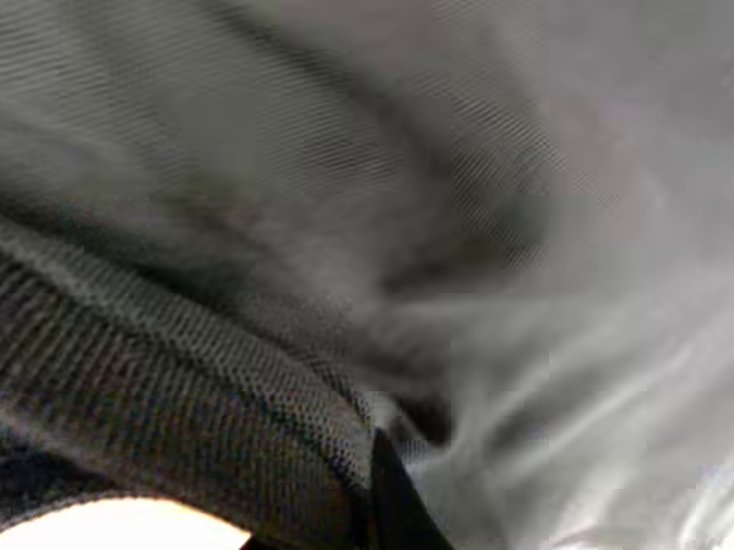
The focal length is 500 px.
Which has the lower depth value, pixel (x=396, y=428) or pixel (x=161, y=272)?
pixel (x=161, y=272)
How much distance separates the camera from pixel (x=48, y=153)? [m] Leave out the unit.
0.069
what depth is pixel (x=78, y=292) at
[m] Leave out the unit.
0.078
Estimate how far pixel (x=54, y=90) lies from pixel (x=396, y=428) in the physical scene. [m] Leave out the unit.
0.099
How far is pixel (x=48, y=153) away from pixel (x=175, y=251)? [m] Leave out the unit.
0.023
Could you estimate how far pixel (x=54, y=90) is from the camera? [m] Leave out the unit.
0.065
What's the range from the camera to pixel (x=175, y=251)? [m] Leave out the unit.
0.082
